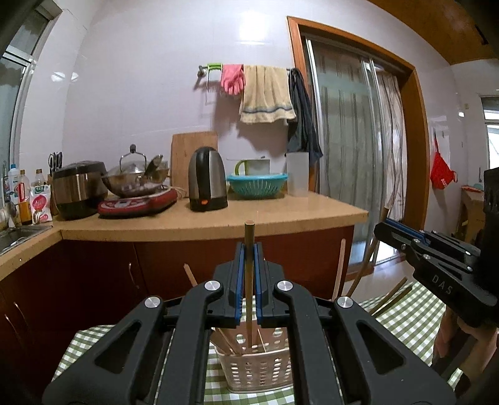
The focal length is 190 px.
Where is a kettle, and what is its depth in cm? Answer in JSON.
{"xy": [206, 172], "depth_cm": 65.3}
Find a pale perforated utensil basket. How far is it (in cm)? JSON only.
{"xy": [264, 364], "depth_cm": 18.1}
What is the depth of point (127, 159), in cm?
60.9
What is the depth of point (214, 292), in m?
0.070
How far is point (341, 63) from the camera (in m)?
1.274
